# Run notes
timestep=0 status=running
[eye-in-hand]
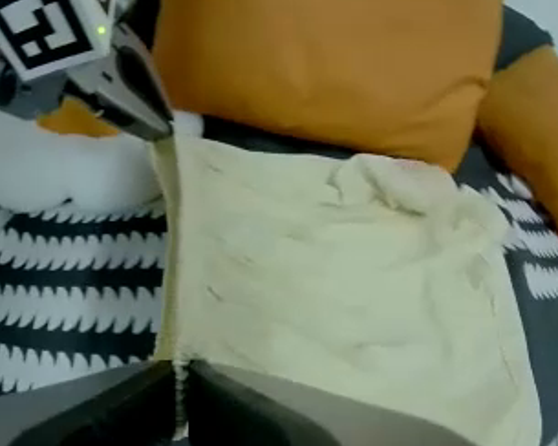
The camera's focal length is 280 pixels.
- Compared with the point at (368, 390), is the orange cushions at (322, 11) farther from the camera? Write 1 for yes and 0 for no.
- 1
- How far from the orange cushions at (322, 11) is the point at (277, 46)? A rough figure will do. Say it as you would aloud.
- three inches
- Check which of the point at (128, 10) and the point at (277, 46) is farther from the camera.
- the point at (277, 46)
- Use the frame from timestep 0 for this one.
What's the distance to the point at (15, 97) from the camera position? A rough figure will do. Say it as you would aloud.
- five inches
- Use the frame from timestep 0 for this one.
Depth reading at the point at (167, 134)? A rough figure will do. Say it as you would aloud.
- ten inches
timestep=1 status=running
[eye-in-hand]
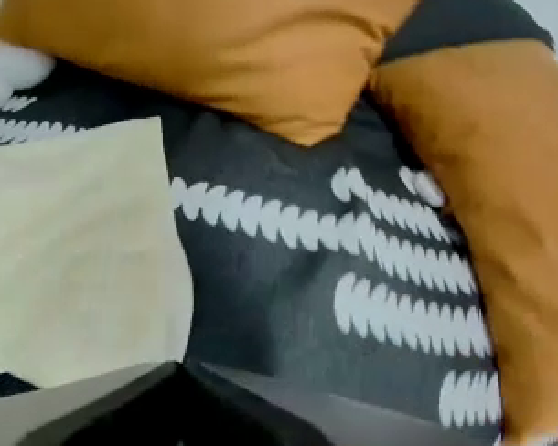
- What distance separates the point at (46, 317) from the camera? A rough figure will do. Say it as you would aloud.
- six inches
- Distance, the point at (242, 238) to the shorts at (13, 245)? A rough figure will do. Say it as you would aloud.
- nine inches
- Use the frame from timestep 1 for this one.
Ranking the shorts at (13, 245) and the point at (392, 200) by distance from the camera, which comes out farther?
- the point at (392, 200)
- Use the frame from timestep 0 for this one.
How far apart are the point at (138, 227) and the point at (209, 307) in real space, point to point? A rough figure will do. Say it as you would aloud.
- five inches
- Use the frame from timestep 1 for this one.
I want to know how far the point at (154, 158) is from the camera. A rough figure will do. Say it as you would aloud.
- ten inches
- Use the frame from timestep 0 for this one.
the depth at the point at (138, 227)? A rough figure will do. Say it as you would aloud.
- eleven inches
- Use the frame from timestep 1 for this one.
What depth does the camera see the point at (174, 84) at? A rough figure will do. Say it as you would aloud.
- twelve inches
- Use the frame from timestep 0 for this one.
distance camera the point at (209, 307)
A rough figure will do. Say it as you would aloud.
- ten inches
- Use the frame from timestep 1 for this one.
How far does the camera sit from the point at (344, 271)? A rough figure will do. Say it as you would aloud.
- eleven inches
